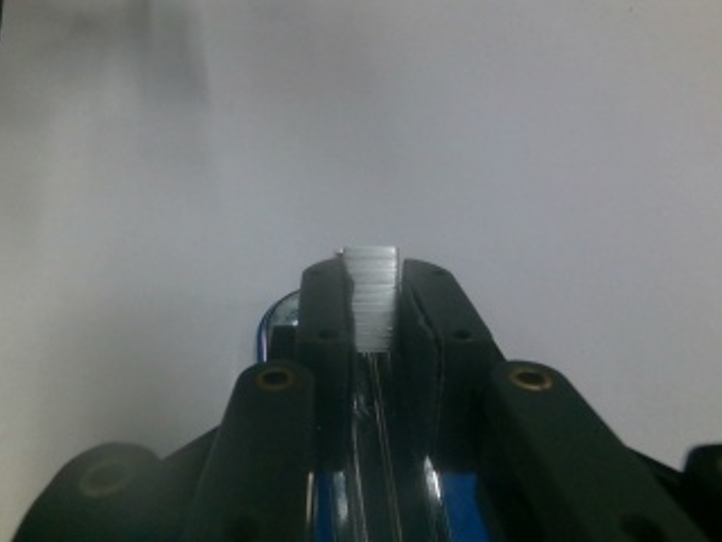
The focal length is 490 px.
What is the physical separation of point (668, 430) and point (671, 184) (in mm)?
100

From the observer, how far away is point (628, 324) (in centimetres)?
16.3

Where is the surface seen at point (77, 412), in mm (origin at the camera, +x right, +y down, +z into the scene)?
(-80, 40, 133)

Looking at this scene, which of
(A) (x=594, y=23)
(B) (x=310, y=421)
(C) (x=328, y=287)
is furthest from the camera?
(A) (x=594, y=23)

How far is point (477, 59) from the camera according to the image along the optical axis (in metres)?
0.230

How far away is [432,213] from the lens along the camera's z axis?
0.181 meters

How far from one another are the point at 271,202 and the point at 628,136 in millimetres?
150

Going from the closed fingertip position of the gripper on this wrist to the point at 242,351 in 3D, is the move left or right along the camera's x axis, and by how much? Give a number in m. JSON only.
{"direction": "left", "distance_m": 0.037}

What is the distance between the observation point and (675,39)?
0.249 metres

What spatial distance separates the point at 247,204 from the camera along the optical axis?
0.176 metres

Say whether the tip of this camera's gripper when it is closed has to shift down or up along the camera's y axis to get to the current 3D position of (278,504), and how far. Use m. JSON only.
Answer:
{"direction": "down", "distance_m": 0.017}

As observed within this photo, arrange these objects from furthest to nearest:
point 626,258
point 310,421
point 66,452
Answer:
point 626,258 → point 66,452 → point 310,421

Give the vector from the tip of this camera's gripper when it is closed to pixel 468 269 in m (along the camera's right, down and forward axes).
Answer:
(0.035, -0.007, 0.056)

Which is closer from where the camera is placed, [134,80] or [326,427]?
[326,427]

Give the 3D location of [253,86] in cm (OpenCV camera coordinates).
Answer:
(-4.7, -8.0, 20.9)

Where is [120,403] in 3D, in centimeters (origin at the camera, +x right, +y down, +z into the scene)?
(-6.9, 3.8, 13.5)

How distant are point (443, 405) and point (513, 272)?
0.104 meters

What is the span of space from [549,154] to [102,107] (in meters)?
0.184

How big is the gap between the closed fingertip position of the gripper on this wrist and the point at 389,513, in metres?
0.046

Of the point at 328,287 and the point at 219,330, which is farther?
the point at 219,330

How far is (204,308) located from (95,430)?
4.6cm

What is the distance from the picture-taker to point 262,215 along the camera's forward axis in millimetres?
174

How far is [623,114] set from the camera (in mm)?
217

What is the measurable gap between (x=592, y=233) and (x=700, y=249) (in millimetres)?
38

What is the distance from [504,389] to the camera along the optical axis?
67 millimetres

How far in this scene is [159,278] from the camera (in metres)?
0.157

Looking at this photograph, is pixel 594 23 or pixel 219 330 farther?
pixel 594 23
